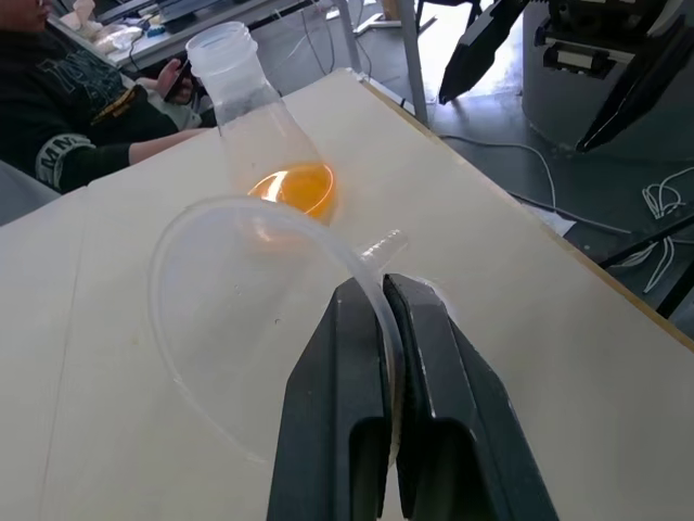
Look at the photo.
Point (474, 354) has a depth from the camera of 7 centimetres.
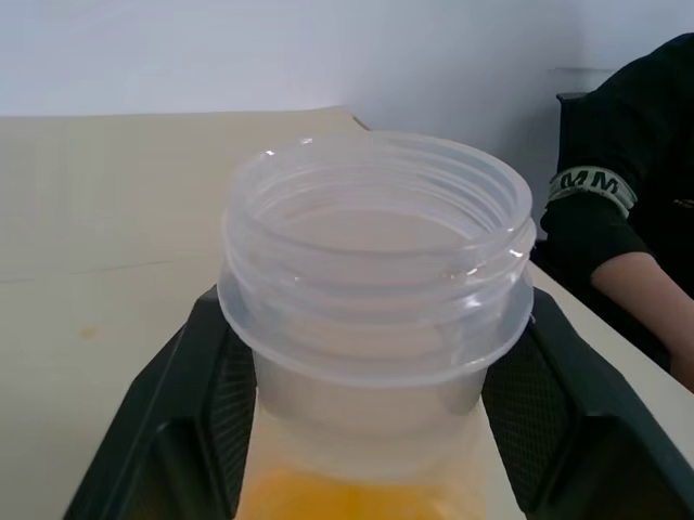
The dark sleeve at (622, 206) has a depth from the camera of 60 centimetres.
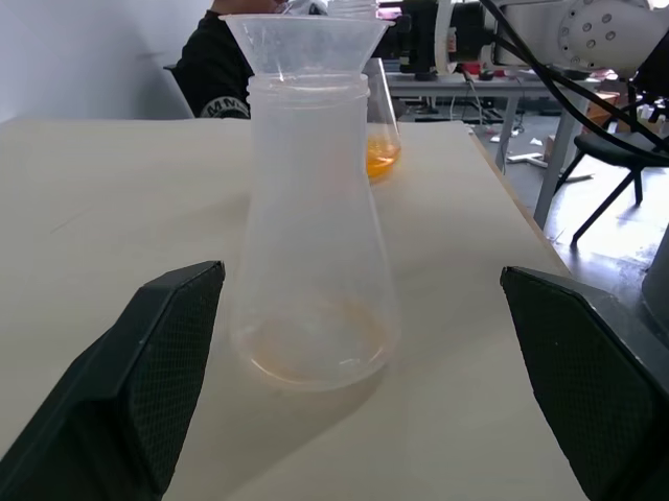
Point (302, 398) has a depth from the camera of 20 centimetres.
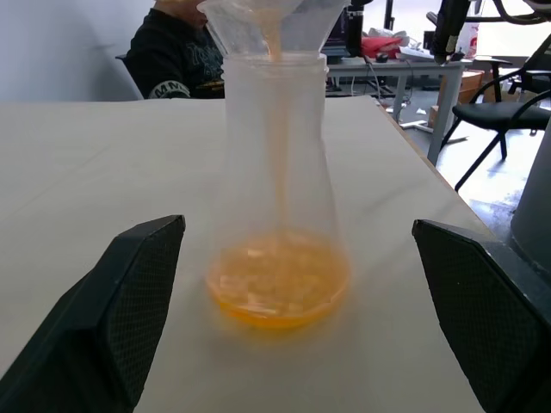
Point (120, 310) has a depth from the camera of 6 centimetres.
